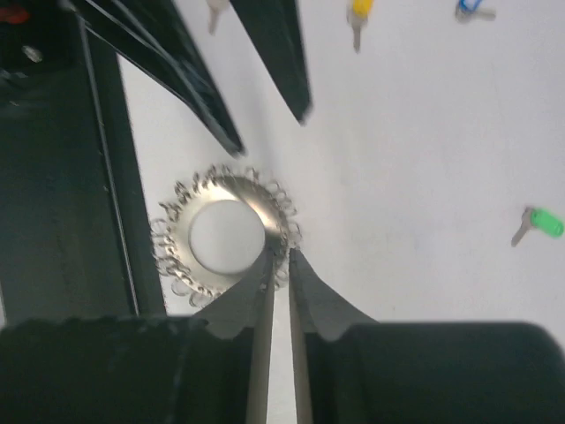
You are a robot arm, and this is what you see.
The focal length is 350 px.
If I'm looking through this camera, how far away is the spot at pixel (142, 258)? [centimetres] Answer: approx. 38.9 centimeters
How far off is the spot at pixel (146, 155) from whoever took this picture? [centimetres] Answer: approx. 39.0 centimeters
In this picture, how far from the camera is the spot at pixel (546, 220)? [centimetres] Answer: approx. 42.3 centimeters
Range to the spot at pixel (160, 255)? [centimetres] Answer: approx. 39.0 centimeters
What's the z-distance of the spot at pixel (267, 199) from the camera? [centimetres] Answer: approx. 39.9 centimeters
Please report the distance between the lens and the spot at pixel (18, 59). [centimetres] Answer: approx. 37.0 centimeters
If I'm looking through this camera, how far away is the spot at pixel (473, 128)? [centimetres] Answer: approx. 42.3 centimeters
